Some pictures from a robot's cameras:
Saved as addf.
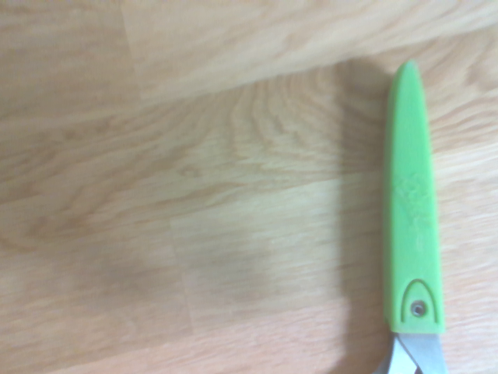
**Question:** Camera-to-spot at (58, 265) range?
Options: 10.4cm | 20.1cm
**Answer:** 20.1cm

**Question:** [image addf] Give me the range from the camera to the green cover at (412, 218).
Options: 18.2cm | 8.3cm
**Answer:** 18.2cm

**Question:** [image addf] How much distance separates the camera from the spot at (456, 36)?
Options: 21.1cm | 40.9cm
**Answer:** 21.1cm

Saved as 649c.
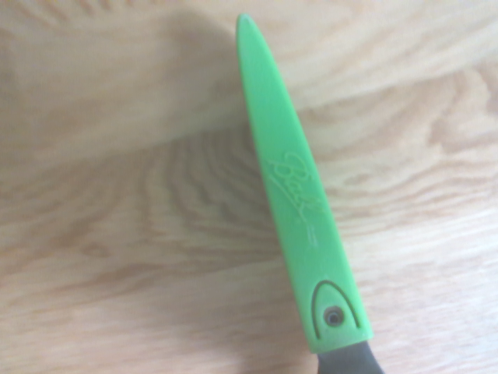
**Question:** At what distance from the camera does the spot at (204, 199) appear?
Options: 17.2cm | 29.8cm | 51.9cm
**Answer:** 17.2cm

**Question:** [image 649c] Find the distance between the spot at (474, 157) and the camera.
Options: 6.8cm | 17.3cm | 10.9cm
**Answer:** 17.3cm

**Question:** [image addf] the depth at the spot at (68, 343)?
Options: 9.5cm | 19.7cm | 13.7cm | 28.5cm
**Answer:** 19.7cm

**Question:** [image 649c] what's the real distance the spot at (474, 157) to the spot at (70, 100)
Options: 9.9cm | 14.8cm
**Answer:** 14.8cm

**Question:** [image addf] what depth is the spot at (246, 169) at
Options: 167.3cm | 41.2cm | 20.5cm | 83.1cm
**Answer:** 20.5cm

